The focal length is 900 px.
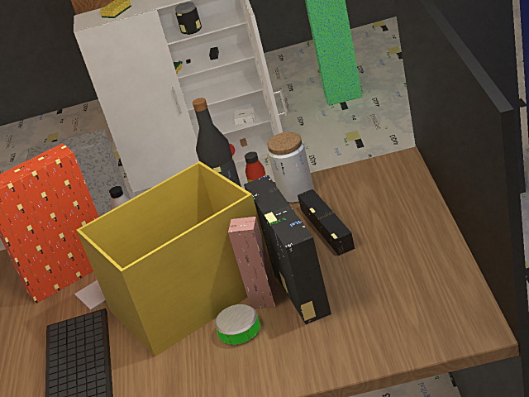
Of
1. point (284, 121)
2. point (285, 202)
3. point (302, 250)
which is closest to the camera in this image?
point (302, 250)

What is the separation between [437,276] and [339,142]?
1991 mm

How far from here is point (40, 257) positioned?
6.419ft

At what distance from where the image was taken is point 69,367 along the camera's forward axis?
1769 mm

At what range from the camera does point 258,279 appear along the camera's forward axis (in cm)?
177.0

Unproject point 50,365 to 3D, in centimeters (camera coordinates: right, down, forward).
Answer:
(-42.7, 33.2, 178.8)

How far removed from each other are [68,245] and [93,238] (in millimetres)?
189

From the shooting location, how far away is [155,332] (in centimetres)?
174.4

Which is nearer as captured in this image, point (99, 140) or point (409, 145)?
point (99, 140)

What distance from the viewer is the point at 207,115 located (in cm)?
196.5

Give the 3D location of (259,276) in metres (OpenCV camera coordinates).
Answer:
(-0.009, 0.153, 1.764)

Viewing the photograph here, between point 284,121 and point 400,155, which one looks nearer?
point 400,155

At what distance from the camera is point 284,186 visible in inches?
81.38

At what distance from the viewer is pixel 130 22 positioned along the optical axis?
3.37m

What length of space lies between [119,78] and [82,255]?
1587 millimetres

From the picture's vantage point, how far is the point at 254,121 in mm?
3718

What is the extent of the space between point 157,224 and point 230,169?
23.1 cm
